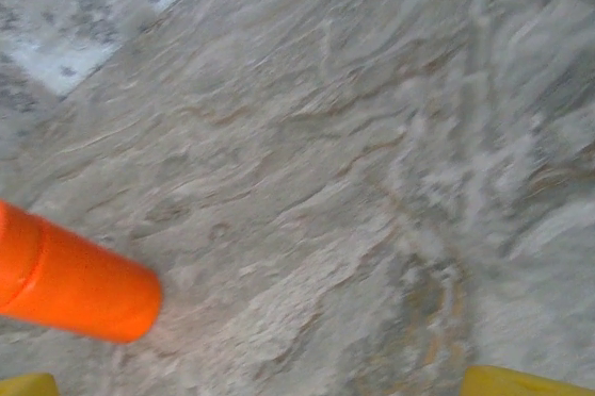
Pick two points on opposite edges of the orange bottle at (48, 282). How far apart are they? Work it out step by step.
True size ≈ 4.9 cm
Edges: (36, 323), (65, 230)
Apparent size = √((65 - 36)² + (323 - 230)²) = 97 px
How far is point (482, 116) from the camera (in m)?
0.21
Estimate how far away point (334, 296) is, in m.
0.21
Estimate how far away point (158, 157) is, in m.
0.33
